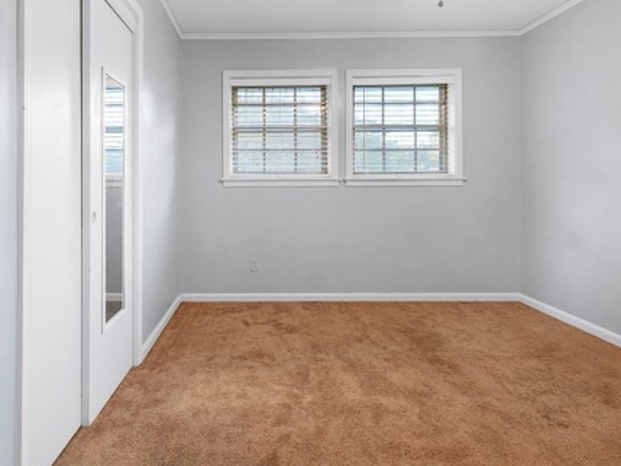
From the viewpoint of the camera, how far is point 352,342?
315 centimetres

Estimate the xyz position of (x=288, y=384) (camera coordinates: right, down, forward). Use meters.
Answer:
(-0.14, 0.85, 2.43)

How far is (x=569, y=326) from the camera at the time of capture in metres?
3.73

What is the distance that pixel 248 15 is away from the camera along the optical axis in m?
3.45

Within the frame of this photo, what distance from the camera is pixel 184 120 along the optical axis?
12.8 feet

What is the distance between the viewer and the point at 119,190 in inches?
88.2

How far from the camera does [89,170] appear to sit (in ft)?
5.88

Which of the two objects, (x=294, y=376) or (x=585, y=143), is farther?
(x=585, y=143)

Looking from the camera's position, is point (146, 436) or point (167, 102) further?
point (167, 102)

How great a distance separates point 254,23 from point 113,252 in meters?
2.58

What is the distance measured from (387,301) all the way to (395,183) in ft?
3.82

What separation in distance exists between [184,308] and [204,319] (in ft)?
1.24

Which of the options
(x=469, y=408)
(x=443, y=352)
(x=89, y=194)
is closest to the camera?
(x=89, y=194)

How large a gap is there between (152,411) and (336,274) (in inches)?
96.1

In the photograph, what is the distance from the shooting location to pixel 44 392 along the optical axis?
4.94 feet

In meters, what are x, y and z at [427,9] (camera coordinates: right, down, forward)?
(0.98, -1.91, 3.56)

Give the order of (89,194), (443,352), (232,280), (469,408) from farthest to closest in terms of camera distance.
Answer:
(232,280) > (443,352) > (469,408) > (89,194)

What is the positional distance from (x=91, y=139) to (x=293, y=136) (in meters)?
2.54

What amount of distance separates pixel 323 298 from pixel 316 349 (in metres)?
1.23

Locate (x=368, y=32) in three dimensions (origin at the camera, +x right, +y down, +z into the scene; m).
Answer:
(0.55, -1.96, 4.02)

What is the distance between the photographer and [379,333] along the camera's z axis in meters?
3.36

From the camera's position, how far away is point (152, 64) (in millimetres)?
2828
